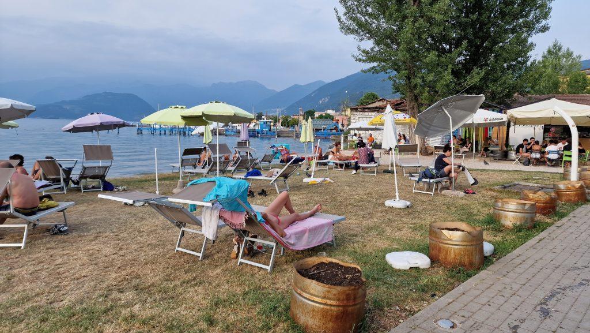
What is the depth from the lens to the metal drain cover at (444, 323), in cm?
265.6
